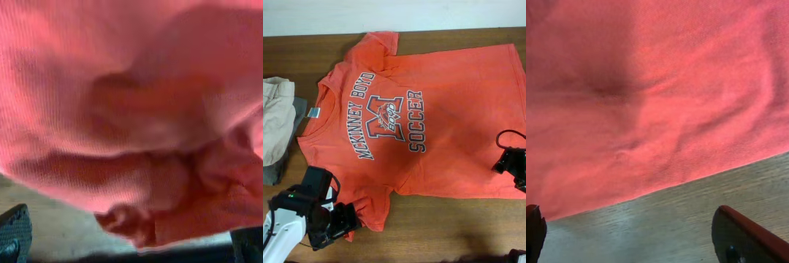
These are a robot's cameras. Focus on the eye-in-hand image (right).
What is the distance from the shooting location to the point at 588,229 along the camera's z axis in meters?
0.226

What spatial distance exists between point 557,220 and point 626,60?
0.178m

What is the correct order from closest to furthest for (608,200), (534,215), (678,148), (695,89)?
(534,215) → (695,89) → (678,148) → (608,200)

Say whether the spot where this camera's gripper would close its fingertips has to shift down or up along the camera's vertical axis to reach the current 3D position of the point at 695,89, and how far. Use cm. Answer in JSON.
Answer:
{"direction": "up", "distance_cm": 6.0}

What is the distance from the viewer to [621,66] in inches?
5.77

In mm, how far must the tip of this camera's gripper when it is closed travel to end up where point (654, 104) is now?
80

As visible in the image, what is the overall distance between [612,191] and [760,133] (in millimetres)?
119

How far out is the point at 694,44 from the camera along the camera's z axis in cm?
13.5

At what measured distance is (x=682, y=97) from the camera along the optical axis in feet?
0.491

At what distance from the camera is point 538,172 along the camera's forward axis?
20.2cm

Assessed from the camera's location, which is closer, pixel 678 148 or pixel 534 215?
pixel 534 215

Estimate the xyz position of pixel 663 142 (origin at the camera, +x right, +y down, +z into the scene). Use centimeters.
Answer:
(0.4, 0.8, 16.7)

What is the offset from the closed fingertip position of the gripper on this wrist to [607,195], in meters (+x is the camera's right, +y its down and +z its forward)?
(-0.031, 0.020, 0.105)

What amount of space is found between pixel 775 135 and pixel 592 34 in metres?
0.127

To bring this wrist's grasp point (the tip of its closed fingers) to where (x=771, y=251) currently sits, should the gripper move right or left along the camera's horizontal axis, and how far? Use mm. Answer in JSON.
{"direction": "right", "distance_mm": 41}

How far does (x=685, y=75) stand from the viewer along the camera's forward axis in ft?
0.470

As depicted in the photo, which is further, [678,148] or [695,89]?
[678,148]

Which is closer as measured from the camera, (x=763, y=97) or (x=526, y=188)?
(x=763, y=97)

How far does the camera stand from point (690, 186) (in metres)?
0.180

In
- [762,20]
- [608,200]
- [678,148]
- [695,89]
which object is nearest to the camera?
[762,20]

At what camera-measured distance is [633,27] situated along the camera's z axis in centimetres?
13.5

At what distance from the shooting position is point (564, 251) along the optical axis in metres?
0.252

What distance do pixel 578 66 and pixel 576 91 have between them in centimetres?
1.8

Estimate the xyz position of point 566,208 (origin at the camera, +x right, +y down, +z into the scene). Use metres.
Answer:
(-0.087, 0.074, 0.217)

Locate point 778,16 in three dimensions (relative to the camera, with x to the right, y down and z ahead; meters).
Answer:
(0.059, -0.057, 0.124)

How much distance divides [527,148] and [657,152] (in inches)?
4.45
